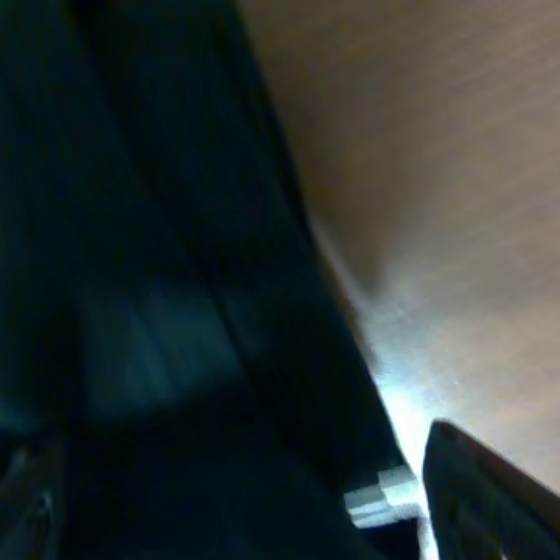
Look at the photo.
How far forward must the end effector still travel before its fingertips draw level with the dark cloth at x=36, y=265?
About 3.5 cm, forward only.
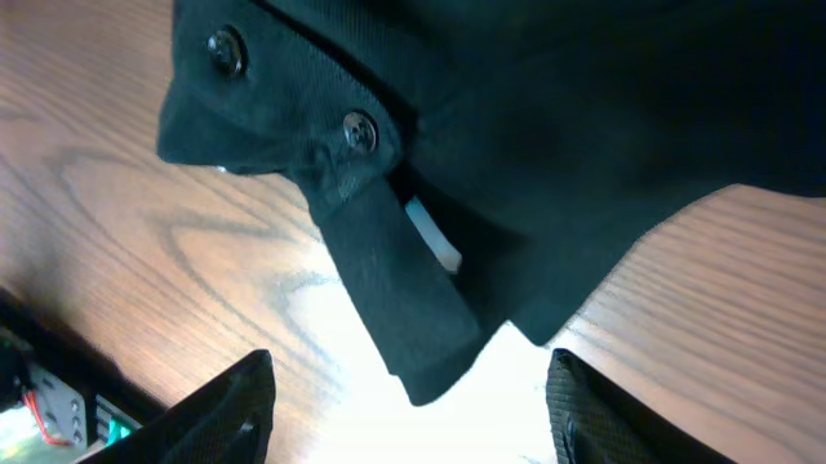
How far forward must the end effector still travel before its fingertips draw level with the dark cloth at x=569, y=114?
About 8.4 cm, forward only.
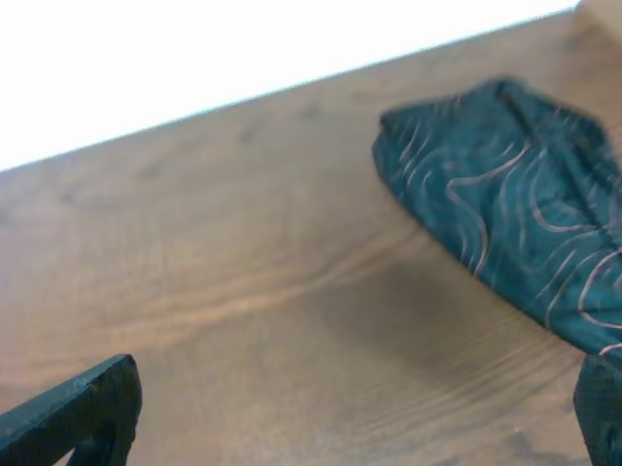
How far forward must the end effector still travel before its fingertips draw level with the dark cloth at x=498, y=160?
About 37.8 cm, forward only.
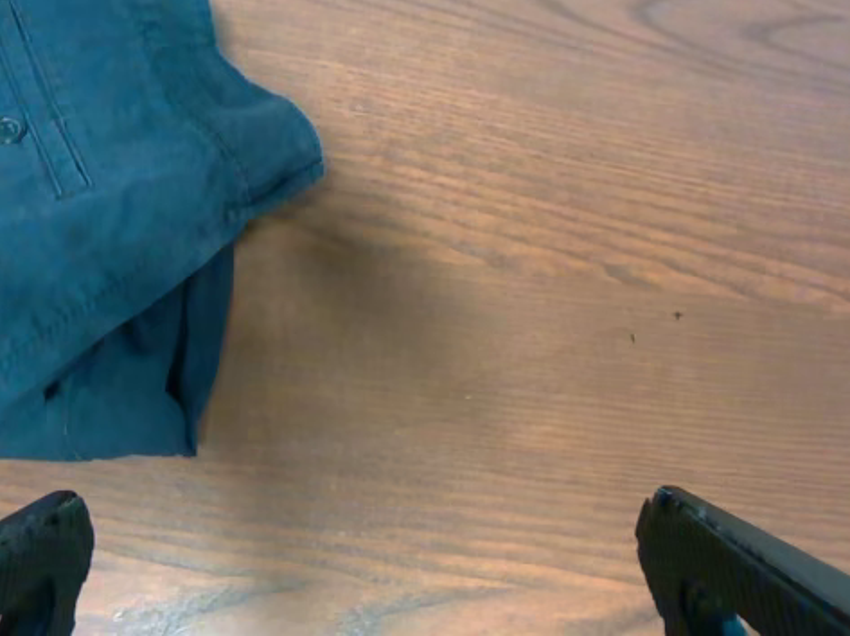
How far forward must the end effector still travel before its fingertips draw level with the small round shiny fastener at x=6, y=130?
About 20.5 cm, forward only.
